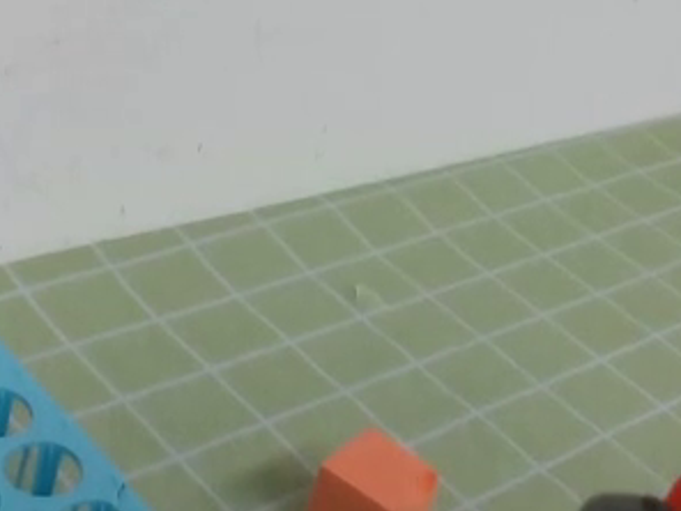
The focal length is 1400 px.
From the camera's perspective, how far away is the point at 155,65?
2.157ft

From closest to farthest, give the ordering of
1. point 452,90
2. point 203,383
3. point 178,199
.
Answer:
1. point 203,383
2. point 178,199
3. point 452,90

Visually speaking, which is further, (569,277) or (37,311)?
(569,277)

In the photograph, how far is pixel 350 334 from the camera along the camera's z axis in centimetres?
69.3

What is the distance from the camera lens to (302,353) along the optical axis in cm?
66.7

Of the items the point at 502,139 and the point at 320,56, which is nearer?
the point at 320,56

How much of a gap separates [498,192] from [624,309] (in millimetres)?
124

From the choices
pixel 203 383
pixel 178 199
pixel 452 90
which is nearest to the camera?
pixel 203 383

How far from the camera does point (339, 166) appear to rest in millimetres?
801

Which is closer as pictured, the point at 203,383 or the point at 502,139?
the point at 203,383

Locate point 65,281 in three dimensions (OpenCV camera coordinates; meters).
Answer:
(-0.132, 0.013, 0.667)

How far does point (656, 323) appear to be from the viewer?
2.558 feet

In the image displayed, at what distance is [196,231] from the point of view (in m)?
0.736

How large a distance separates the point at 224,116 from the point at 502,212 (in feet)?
0.692

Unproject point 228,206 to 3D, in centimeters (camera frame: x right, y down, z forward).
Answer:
(-6.0, -2.7, 75.4)

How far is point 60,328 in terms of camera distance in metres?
0.635

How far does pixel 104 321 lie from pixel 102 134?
0.089 m

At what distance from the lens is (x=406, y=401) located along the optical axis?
2.155 feet

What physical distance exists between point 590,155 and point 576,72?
0.065 meters

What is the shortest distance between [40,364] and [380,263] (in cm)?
21.7

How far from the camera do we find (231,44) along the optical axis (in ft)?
2.246

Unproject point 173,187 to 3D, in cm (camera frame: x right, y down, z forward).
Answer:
(-8.6, -3.5, 71.7)

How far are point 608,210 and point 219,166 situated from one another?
0.278 m
